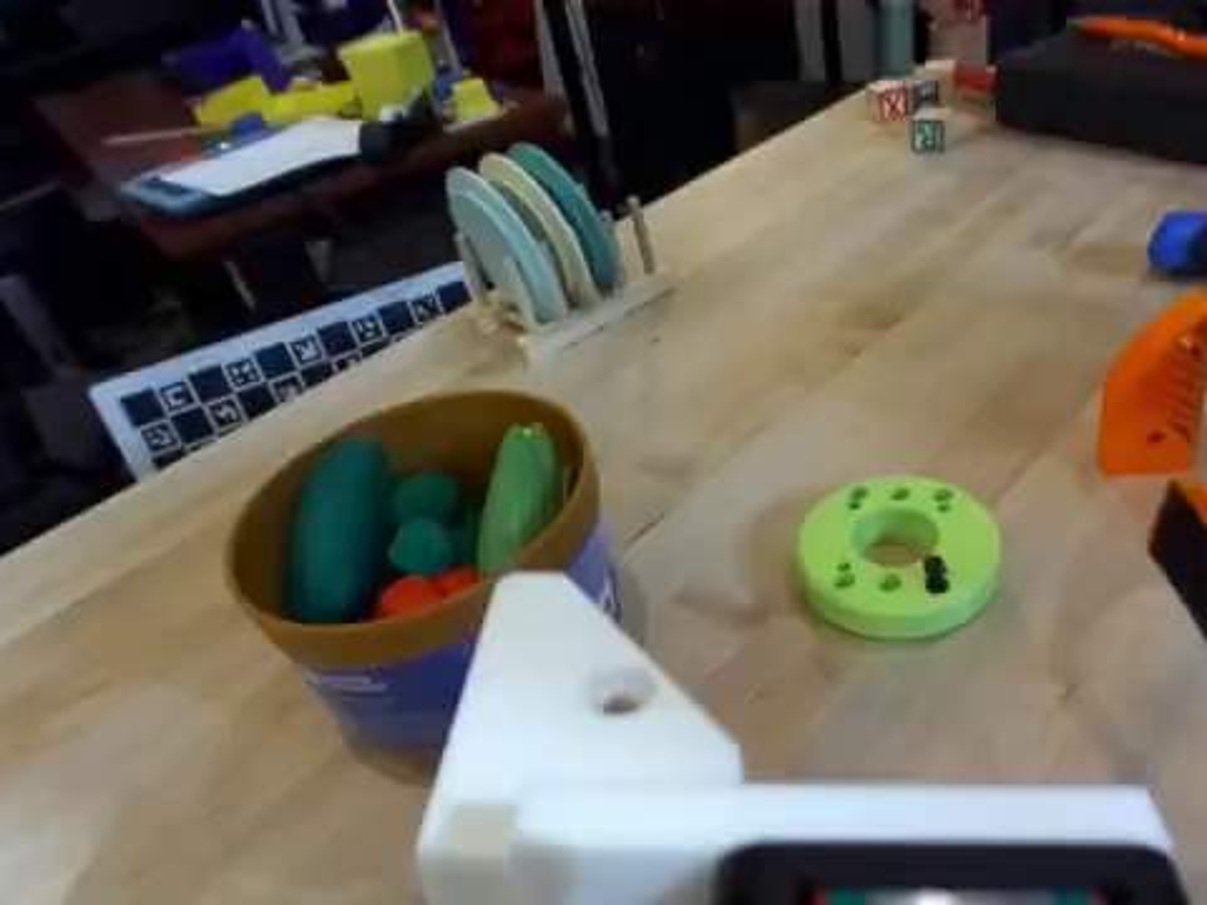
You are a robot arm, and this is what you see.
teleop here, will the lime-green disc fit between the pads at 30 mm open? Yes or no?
No
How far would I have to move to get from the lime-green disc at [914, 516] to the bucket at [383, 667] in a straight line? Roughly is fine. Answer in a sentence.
Going straight from the lime-green disc at [914, 516] to the bucket at [383, 667] covers 230 mm.
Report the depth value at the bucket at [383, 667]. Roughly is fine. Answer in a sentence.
In this image, the depth of the bucket at [383, 667] is roughly 302 mm.
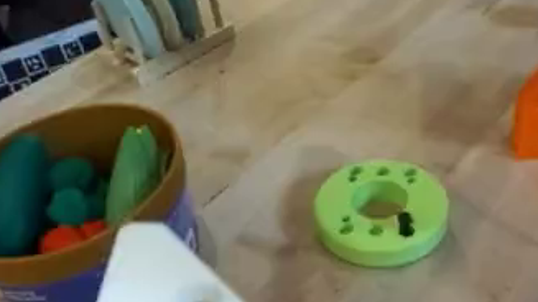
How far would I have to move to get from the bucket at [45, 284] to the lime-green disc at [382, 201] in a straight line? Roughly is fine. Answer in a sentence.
Going straight from the bucket at [45, 284] to the lime-green disc at [382, 201] covers 226 mm.
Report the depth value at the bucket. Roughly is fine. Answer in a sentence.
In this image, the depth of the bucket is roughly 301 mm.
